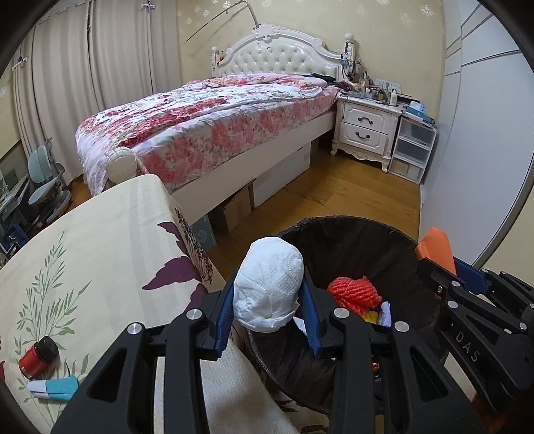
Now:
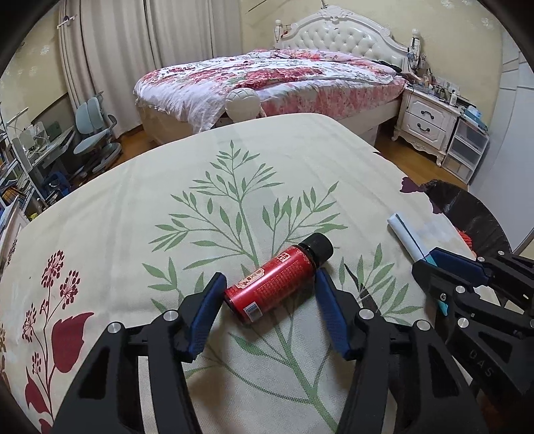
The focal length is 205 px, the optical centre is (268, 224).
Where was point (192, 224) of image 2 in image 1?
[27, 314]
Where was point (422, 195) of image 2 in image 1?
[178, 289]
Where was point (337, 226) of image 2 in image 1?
[71, 330]
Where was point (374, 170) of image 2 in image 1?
[133, 257]
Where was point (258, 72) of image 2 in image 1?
[148, 120]
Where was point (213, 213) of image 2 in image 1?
[33, 307]
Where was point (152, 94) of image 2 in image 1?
[80, 146]
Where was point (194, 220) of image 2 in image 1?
[28, 312]
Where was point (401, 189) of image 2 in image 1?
[146, 285]
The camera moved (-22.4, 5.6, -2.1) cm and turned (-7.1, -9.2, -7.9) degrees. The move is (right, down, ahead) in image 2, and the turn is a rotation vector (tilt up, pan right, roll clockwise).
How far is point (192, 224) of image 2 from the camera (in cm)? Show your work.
In image 1: (27, 314)
Lens distortion: too large to triangulate
Estimated depth ≈ 16.4 cm
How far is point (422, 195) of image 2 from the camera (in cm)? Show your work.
In image 1: (178, 289)
Lens distortion: too large to triangulate
Estimated depth ≈ 18.3 cm
